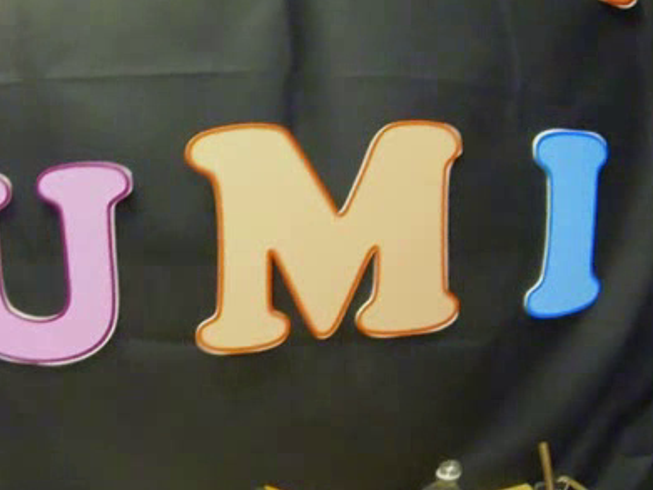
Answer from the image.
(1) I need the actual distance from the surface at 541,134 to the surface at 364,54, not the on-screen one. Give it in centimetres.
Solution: approximately 28.2 cm
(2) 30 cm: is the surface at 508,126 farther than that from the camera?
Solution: yes
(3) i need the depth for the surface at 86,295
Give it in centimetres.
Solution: approximately 58.9 cm
